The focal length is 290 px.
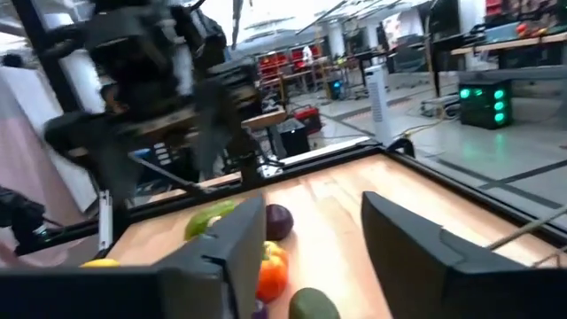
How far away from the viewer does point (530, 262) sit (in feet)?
1.11

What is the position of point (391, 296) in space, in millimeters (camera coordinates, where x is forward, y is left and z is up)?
(83, -32, -39)

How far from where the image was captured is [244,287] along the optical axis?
74mm

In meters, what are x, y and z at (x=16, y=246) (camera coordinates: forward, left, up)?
(0.751, 0.697, -0.228)

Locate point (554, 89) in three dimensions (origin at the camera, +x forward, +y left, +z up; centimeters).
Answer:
(337.8, -323.3, 84.2)

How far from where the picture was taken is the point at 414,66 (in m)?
4.63

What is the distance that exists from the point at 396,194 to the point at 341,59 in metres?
5.26

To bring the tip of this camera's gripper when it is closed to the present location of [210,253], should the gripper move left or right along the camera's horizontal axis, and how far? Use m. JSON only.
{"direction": "left", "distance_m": 0.026}

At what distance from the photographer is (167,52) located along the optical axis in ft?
0.83

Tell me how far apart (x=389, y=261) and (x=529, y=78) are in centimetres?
413.9

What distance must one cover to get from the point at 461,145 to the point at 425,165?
120.15 inches

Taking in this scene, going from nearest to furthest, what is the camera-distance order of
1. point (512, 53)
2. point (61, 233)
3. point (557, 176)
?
point (61, 233), point (557, 176), point (512, 53)

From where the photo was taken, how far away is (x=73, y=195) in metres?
3.07

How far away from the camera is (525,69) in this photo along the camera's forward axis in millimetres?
3127

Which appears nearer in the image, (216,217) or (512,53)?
(216,217)

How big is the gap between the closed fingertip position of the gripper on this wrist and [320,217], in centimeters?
46.7

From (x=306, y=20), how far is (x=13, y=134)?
4.50 metres

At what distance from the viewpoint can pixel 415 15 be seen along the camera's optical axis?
4586 mm

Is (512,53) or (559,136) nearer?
(559,136)

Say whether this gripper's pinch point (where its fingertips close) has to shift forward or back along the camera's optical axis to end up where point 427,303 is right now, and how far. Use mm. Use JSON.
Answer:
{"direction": "back", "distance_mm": 44}

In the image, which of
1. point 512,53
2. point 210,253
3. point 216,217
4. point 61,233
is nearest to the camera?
point 210,253

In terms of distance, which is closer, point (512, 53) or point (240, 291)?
point (240, 291)

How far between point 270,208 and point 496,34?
3930 millimetres

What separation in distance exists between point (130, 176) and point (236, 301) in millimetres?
218

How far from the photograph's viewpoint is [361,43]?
17.404ft

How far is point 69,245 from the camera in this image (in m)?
0.75

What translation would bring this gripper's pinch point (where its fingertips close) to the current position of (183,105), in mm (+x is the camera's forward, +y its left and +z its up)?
(149, 98, 67)
